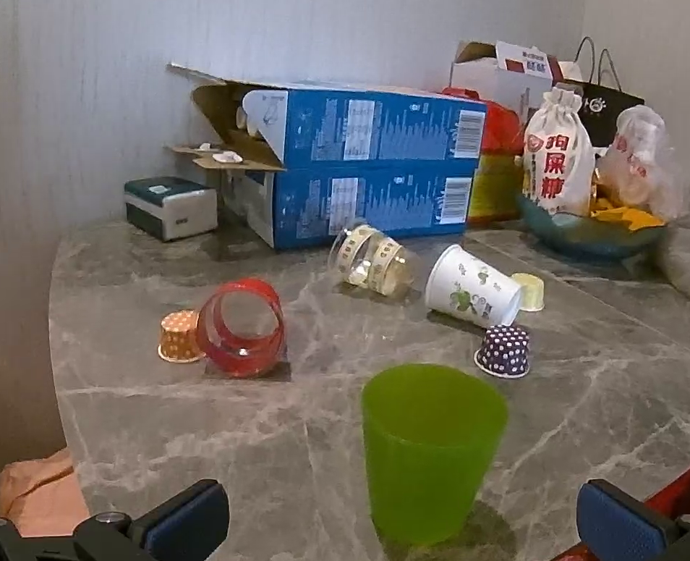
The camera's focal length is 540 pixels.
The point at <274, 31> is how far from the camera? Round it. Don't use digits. Thirty-two inches.
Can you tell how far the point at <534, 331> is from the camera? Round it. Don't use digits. Twenty inches.
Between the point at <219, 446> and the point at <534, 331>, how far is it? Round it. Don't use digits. Thirteen inches.
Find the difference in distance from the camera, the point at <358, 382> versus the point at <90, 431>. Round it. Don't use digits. Three inches.
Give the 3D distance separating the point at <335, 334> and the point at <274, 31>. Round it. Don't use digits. Twenty-two inches.
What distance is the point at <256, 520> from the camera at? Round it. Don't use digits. Eleven inches.
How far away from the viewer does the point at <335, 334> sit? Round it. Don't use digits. Nineteen inches.
